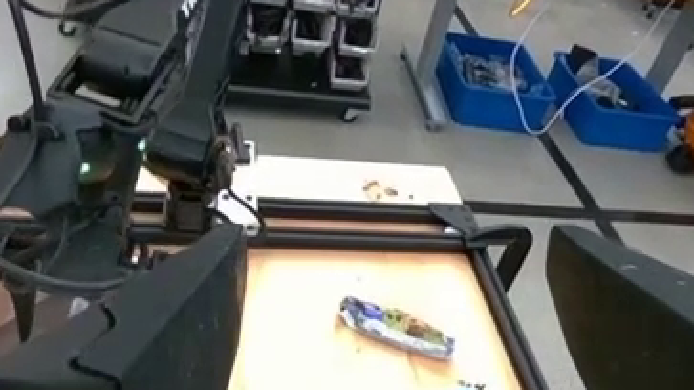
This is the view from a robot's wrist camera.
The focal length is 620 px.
measured distance point <291, 113> to point <331, 69> (metres)	0.25
depth reading for point <622, 224> (metres)	2.41
point <291, 113> camera depth (metres)	2.51
